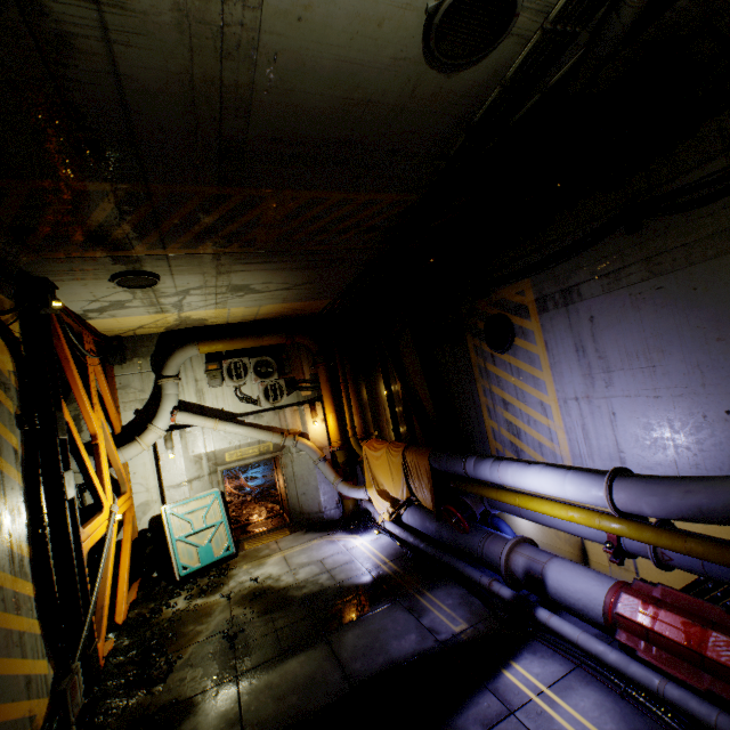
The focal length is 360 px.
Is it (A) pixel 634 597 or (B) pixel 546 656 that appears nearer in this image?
(A) pixel 634 597

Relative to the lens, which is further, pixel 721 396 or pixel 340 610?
pixel 340 610

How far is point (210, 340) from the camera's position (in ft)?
37.6

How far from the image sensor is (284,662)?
6.05 metres

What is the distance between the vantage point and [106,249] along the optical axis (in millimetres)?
5836

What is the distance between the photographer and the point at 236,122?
3.81 metres

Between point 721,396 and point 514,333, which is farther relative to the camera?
point 514,333

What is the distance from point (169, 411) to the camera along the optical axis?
10766mm

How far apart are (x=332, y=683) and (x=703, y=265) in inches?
298

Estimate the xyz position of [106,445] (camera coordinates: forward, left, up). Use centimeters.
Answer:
(940, 665, -207)

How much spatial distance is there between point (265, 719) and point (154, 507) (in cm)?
767

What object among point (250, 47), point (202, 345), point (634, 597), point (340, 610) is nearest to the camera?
point (250, 47)

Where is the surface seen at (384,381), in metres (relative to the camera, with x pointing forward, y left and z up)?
(12.41, -0.68, -0.56)

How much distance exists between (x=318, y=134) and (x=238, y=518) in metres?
13.7

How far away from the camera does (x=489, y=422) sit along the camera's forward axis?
8.35 meters

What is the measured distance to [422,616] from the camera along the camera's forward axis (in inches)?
256

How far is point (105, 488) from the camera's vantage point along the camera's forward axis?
27.6ft

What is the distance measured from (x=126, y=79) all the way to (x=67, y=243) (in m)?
3.41

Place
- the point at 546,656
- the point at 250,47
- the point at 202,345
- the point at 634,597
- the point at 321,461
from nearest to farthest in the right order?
the point at 250,47 < the point at 634,597 < the point at 546,656 < the point at 202,345 < the point at 321,461

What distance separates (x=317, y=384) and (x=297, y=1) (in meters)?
11.1

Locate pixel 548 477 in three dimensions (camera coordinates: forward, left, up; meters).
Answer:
(5.61, -2.81, -1.73)

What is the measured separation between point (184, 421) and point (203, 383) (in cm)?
139

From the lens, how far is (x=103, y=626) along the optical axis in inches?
270
